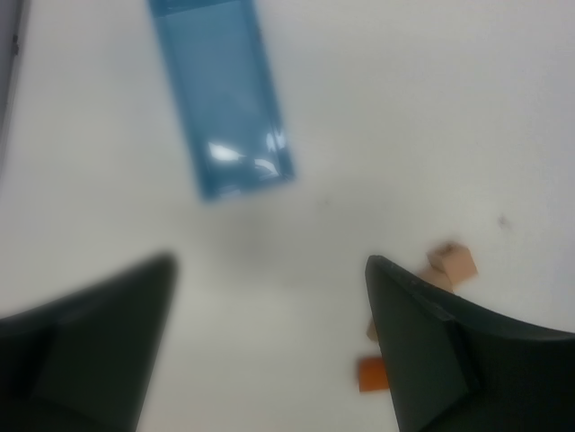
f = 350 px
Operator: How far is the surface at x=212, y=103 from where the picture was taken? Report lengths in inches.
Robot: around 12.7 inches
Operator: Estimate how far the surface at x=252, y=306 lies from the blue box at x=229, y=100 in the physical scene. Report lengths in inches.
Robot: around 7.8 inches
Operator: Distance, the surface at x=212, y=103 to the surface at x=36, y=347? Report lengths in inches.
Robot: around 11.4 inches
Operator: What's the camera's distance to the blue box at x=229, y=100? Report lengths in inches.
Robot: around 12.8 inches
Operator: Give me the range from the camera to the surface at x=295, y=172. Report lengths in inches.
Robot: around 13.5 inches
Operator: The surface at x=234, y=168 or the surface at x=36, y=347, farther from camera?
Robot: the surface at x=234, y=168
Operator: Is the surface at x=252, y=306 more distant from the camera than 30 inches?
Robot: no
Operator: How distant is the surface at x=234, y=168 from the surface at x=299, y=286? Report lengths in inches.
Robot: around 5.3 inches
